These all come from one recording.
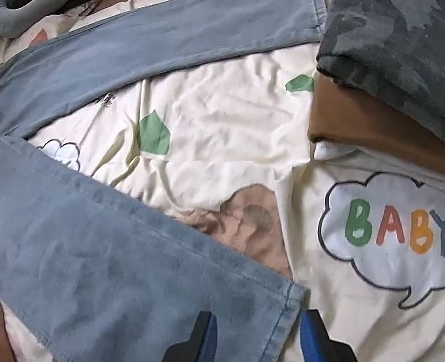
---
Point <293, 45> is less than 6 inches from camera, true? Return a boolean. false
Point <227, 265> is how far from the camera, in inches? roughly 8.9 inches
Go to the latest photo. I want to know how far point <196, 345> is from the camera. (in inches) roughly 3.4 inches
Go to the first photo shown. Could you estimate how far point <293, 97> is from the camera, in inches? roughly 11.5 inches
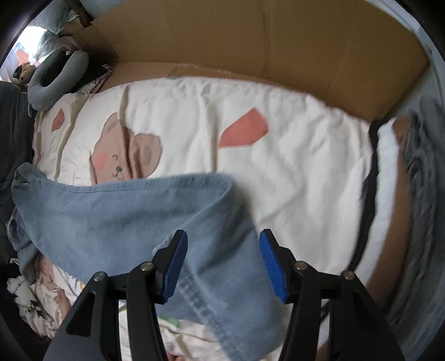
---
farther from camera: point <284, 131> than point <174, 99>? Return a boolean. false
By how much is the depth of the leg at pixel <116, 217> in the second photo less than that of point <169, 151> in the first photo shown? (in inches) 3.0 inches
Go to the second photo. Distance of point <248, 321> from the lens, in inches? roughly 6.3 inches
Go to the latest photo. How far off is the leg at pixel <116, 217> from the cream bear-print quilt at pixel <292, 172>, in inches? roughly 10.3 inches
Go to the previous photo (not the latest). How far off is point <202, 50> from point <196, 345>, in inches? roughly 13.2 inches
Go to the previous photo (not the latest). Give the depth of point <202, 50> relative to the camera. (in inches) roughly 13.5 inches
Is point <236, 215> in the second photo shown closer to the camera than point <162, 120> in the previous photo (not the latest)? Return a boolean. true
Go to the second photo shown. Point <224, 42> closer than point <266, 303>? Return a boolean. false
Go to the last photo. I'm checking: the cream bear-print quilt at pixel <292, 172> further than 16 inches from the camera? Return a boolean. false
